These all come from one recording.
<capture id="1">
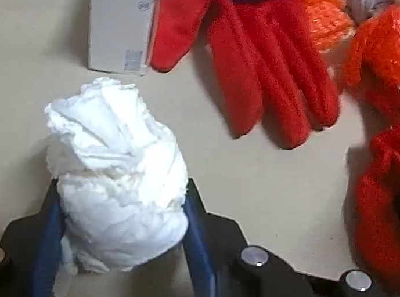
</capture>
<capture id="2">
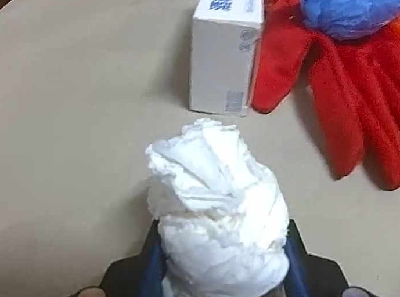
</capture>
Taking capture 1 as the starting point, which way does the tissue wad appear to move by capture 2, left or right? right
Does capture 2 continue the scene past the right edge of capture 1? no
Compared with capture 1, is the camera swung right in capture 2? no
